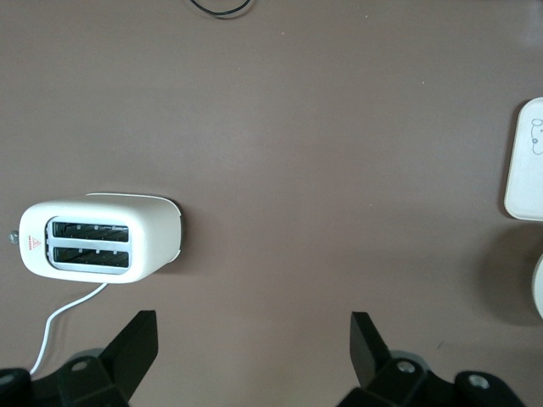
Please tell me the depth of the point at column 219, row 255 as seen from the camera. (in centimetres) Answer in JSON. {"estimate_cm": 67.0}
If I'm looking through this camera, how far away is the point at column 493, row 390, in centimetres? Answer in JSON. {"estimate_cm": 9.2}
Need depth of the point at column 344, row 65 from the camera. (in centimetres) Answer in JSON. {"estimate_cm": 61.4}
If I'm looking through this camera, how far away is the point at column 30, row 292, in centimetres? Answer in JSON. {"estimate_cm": 71.1}
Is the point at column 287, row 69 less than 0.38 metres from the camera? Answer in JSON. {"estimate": false}
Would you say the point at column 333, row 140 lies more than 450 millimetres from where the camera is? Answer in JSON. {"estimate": true}
